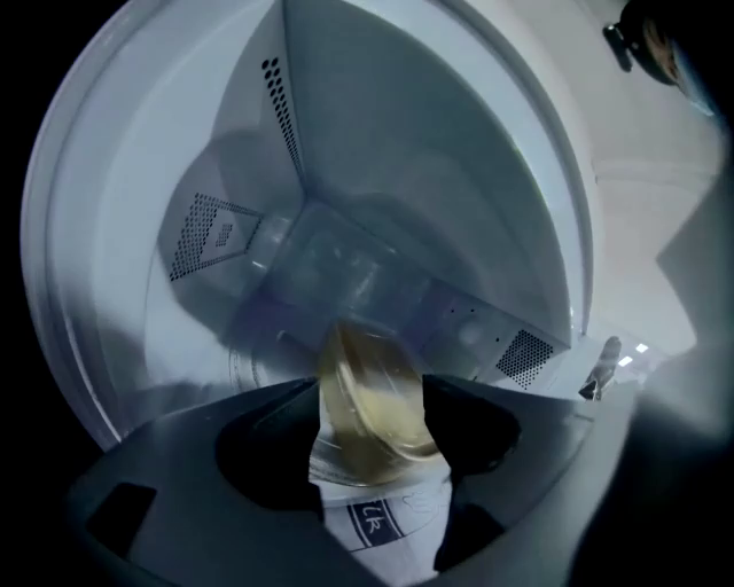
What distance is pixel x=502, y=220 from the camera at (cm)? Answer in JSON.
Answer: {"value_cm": 10.0}
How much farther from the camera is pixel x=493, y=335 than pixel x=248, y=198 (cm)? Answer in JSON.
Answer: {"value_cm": 8.4}
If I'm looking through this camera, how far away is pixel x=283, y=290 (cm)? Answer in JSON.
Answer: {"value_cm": 25.9}
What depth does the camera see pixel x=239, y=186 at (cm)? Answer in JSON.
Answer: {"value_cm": 9.3}
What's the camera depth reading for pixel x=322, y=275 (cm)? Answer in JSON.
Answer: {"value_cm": 27.9}
